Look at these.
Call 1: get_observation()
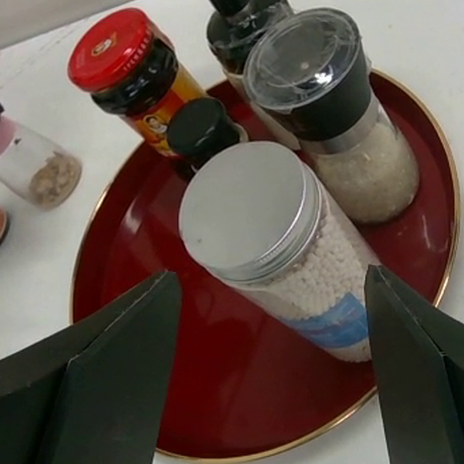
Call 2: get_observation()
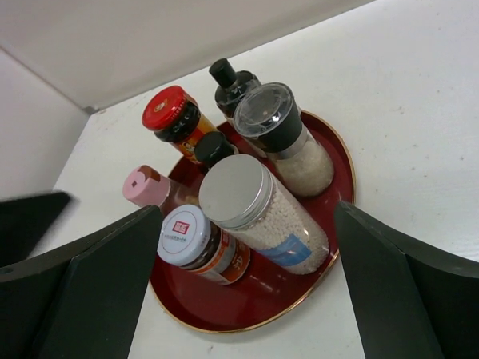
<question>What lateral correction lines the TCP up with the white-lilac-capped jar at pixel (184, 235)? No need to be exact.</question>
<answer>Left by 7 cm</answer>
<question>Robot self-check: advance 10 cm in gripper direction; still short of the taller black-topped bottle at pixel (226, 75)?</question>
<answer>Yes</answer>
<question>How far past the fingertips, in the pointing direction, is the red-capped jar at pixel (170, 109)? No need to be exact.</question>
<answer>21 cm</answer>
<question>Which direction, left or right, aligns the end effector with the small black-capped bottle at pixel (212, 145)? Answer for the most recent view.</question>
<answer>Left</answer>
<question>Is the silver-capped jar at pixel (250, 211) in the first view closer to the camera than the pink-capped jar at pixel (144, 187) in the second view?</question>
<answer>Yes</answer>
